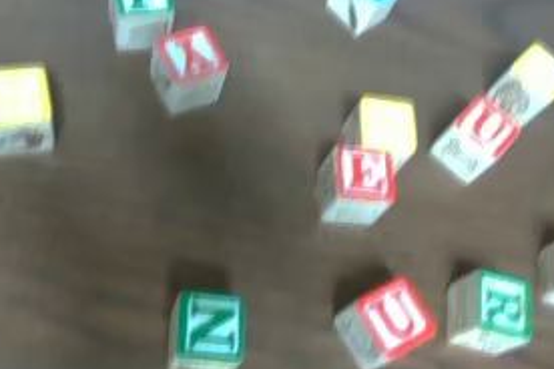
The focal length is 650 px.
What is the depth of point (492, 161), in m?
0.35
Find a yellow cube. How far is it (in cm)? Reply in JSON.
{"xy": [378, 127], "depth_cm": 33.7}
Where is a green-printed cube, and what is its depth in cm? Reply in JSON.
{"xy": [209, 313], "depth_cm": 27.9}
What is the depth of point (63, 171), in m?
0.33
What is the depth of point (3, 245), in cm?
30.5
